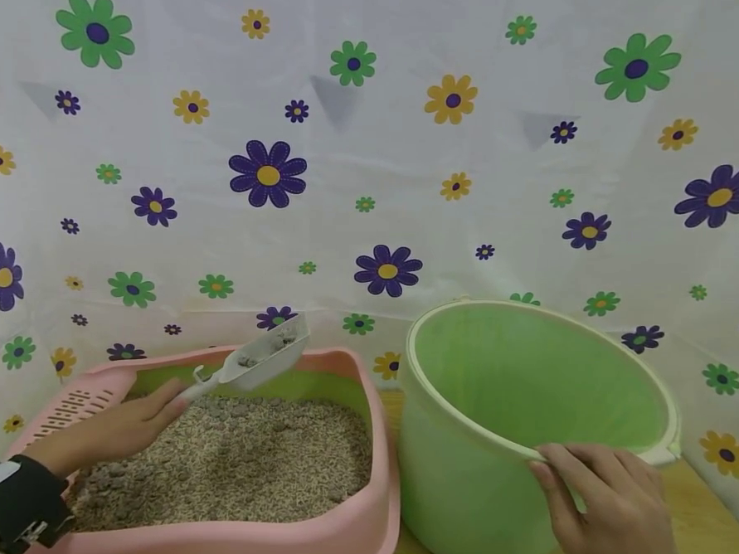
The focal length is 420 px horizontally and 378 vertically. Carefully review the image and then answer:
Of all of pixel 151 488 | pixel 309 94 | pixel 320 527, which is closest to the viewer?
pixel 320 527

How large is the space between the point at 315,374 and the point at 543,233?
15.92 inches

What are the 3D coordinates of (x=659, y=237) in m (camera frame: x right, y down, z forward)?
(0.391, -0.060, 0.619)

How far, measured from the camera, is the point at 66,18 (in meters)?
0.41

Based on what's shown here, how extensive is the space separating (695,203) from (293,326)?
0.54 metres

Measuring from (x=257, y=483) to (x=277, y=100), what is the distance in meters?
0.54

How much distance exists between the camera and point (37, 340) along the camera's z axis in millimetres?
584

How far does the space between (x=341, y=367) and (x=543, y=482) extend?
14.05 inches

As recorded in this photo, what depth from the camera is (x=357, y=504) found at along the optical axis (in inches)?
15.98

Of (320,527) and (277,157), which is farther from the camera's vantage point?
(277,157)

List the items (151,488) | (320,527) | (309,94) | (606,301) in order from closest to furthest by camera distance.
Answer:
(320,527)
(309,94)
(151,488)
(606,301)

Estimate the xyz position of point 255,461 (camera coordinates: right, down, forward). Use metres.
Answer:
(-0.164, 0.294, 0.595)

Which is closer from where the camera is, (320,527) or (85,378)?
(320,527)

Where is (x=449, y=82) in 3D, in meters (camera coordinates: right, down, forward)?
(0.088, -0.242, 0.485)

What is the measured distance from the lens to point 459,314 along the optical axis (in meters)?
0.58

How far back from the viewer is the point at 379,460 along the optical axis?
0.47 meters

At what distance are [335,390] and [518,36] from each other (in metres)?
0.57

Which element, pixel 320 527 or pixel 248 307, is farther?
pixel 248 307

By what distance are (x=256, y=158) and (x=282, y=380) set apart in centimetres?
37.9

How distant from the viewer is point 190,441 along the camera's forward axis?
1.994ft

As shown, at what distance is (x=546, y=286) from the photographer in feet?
2.18

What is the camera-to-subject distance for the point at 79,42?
42.0 centimetres

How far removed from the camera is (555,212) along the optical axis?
0.60m
